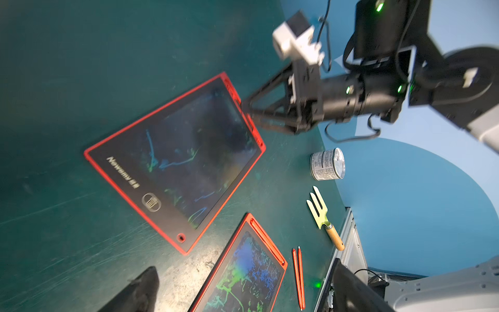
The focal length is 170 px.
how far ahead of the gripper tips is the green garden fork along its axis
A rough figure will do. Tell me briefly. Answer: 29 cm from the fingertips.
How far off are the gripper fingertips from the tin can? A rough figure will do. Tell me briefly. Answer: 38 cm, roughly.
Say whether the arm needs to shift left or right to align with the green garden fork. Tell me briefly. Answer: I'm going with right.
